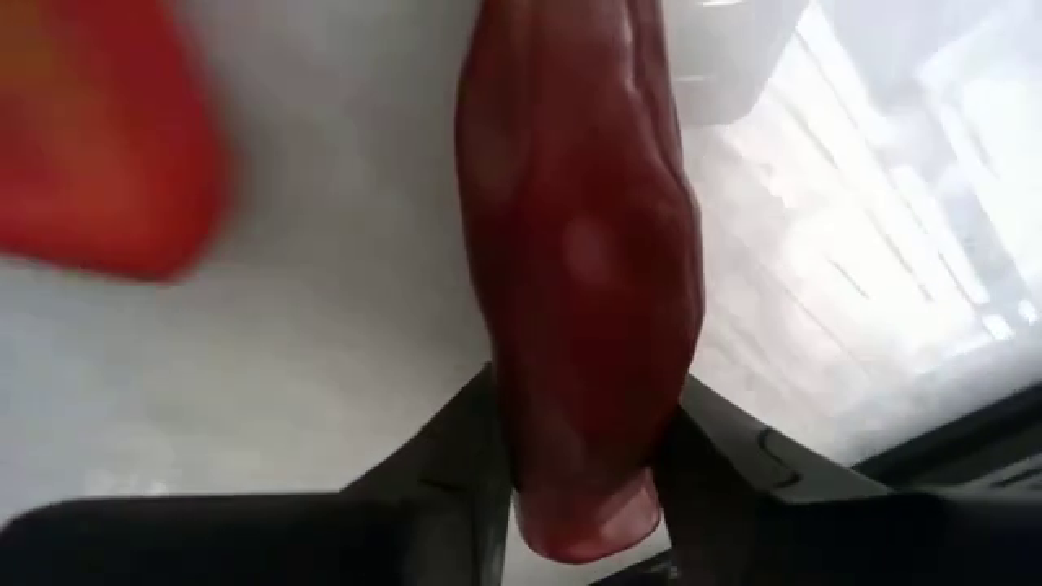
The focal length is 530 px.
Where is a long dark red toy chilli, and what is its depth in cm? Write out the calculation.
Pixel: (580, 214)
Edges: (475, 288), (700, 261)
Apparent size = √((700 - 475)² + (288 - 261)²) = 227 px
Real size ≈ 3.4 cm
Depth = focal length × real size / apparent size = 530 × 3.4 / 227 = 7.9 cm
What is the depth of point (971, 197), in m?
0.125
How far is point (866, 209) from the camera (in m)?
0.124
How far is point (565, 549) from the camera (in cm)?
9.7
